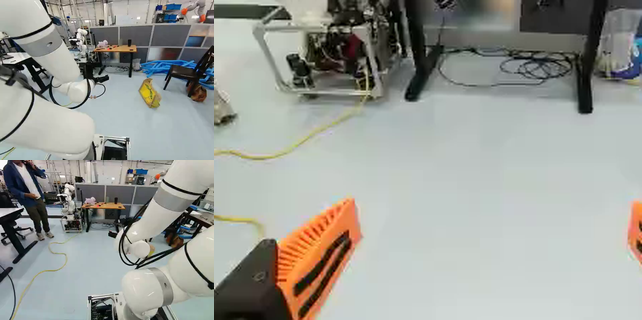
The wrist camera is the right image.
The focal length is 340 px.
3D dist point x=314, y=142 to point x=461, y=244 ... 0.84 m
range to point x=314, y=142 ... 1.60 m
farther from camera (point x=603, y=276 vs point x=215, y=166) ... Point x=215, y=166
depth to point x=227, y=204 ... 1.40 m
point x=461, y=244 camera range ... 1.13 m
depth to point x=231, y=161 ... 1.57 m
